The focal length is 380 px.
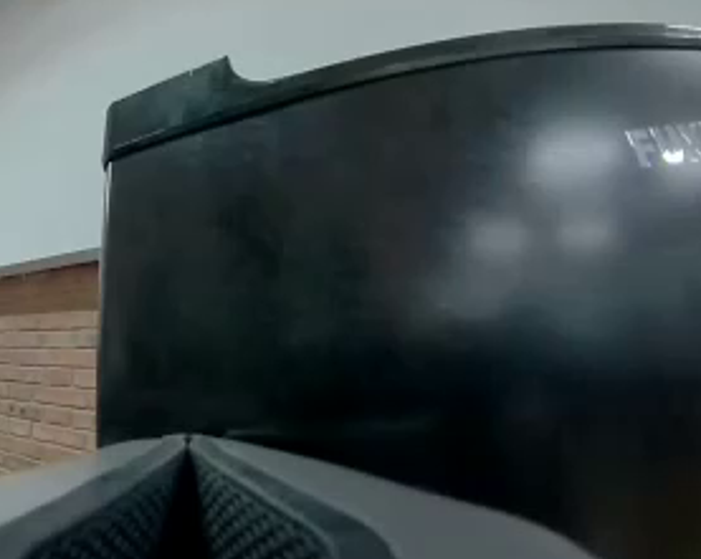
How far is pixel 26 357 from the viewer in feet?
3.051

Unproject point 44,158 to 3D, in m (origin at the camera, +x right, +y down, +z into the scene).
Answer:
(-0.964, -0.405, 0.928)

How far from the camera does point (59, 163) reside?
0.911 meters

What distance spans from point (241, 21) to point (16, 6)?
5.137ft

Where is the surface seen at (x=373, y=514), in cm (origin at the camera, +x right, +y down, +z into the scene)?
(0.7, 4.6, 7.3)

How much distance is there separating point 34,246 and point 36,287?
19.6 cm

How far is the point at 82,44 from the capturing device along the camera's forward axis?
1008 mm

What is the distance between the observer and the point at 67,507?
0.055 m

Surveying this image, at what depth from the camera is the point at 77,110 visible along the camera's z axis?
94.5 centimetres

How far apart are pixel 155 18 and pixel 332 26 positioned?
24.40 inches

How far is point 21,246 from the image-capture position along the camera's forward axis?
0.871 m

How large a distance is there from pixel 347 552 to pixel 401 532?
0.011 metres

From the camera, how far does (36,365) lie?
0.920m

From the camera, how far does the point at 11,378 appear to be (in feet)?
3.027

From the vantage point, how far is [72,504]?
0.184 feet

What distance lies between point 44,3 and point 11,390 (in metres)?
1.775

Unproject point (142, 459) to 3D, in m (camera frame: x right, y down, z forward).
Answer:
(-0.051, 0.050, 0.087)
